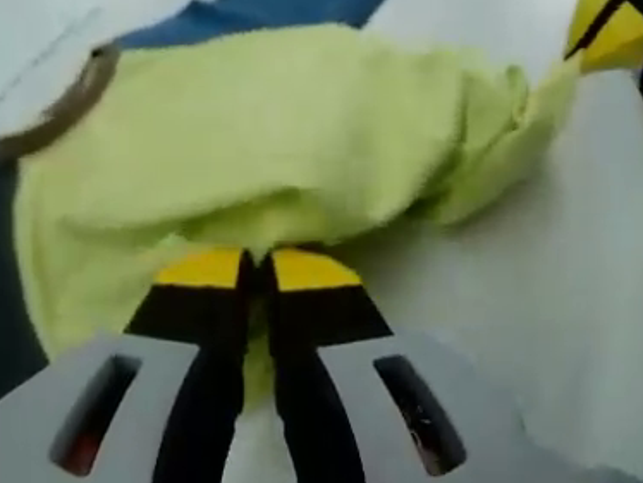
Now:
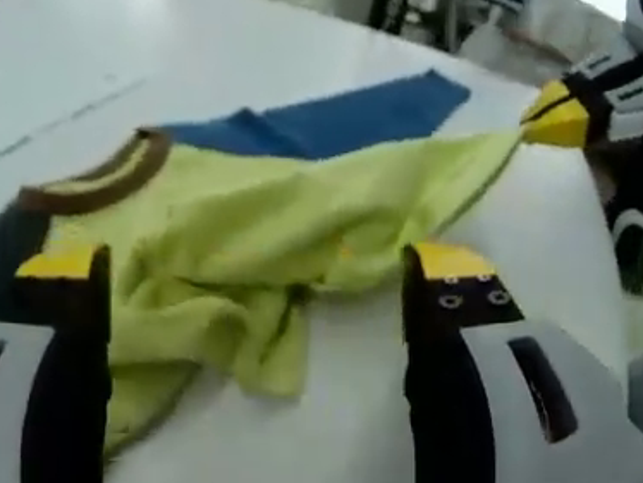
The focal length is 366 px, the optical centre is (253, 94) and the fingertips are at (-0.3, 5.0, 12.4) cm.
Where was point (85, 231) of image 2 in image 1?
[52, 165]
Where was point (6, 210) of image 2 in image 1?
out of view
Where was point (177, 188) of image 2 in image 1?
[129, 94]
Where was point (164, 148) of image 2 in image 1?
[113, 60]
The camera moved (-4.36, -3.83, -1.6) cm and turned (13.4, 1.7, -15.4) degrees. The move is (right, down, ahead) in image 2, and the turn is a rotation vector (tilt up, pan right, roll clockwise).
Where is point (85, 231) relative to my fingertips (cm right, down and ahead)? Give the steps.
Same point in image 1: (52, 165)
Lens distortion: too large to triangulate
Depth by eye: about 21.3 cm
Right of the camera: about -11.2 cm
Down from the camera: about 9.1 cm
Offset = (right, down, depth) - fingertips = (-11.2, 9.1, 21.3) - (-0.3, 5.0, 12.4) = (-10.9, 4.1, 8.9) cm
Would closing now pinch that exact spot? no
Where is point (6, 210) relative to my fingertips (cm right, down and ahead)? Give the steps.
Same point in image 1: out of view, so can't triangulate
Depth by eye: about 21.2 cm
Right of the camera: about -18.1 cm
Down from the camera: about 8.4 cm
Offset = (right, down, depth) - fingertips = (-18.1, 8.4, 21.2) - (-0.3, 5.0, 12.4) = (-17.8, 3.4, 8.8) cm
Would closing now pinch that exact spot? no
